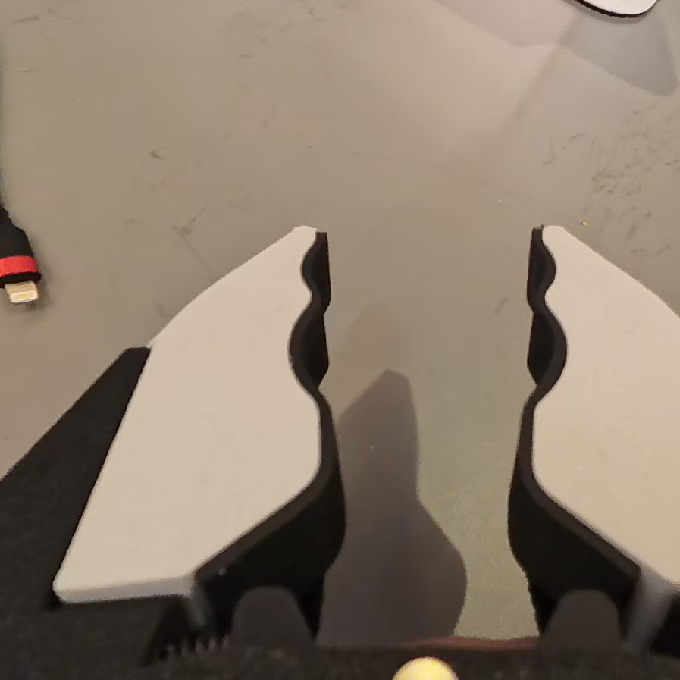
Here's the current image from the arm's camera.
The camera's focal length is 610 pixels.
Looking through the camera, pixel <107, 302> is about 0.186 meters away.
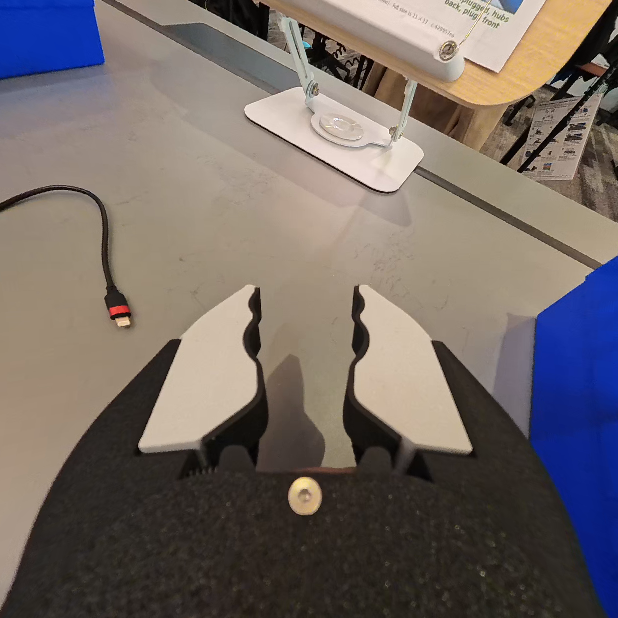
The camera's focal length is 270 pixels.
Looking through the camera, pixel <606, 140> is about 3.608 meters away.
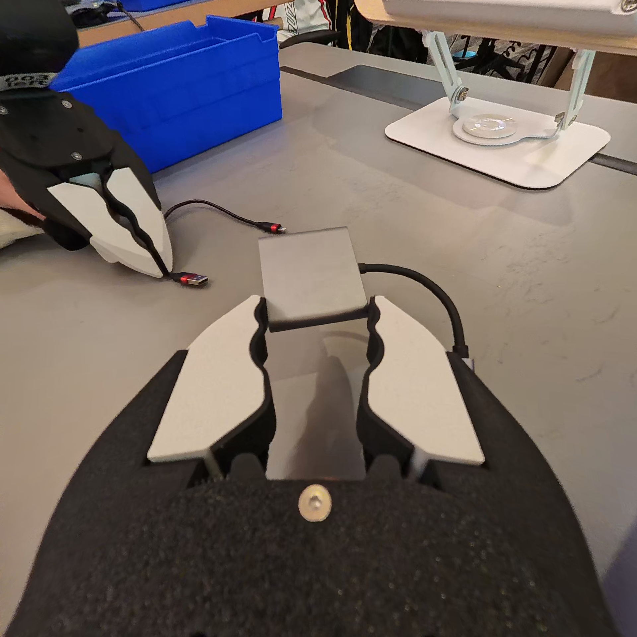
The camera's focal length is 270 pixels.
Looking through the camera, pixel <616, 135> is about 0.318 meters away.
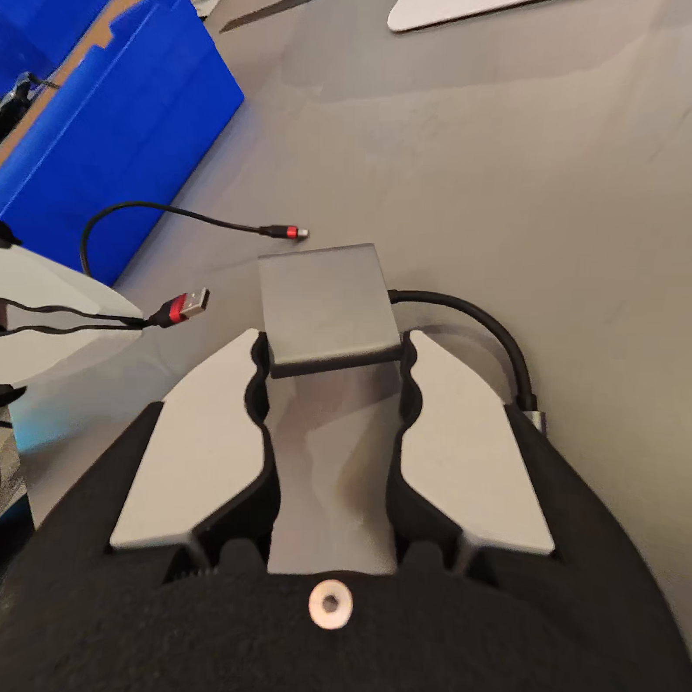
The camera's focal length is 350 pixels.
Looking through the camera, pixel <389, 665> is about 0.042 meters away.
